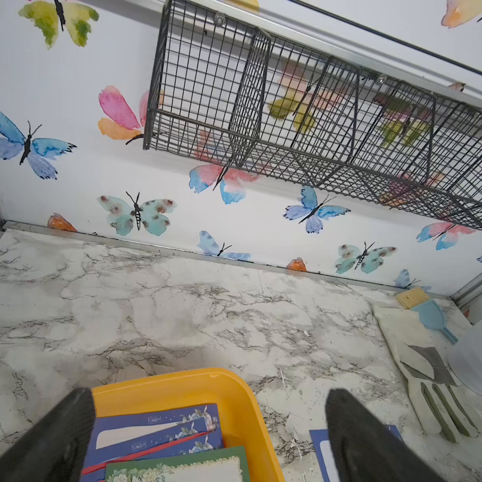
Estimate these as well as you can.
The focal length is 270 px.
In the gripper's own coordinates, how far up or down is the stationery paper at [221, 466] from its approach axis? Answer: Down by 0.292 m
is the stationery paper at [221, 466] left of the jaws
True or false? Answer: False
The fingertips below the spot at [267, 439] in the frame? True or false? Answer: False
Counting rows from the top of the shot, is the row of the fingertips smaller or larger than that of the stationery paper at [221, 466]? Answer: Smaller
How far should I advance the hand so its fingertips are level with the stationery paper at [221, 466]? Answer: 0.121 m
